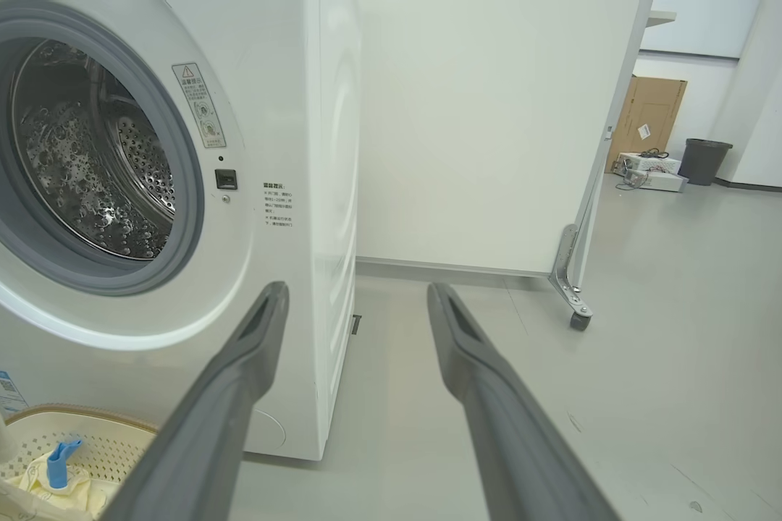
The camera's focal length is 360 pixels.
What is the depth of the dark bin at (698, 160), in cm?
253.9
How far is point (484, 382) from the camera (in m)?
0.07
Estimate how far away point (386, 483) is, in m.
0.47
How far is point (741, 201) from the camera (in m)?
1.87
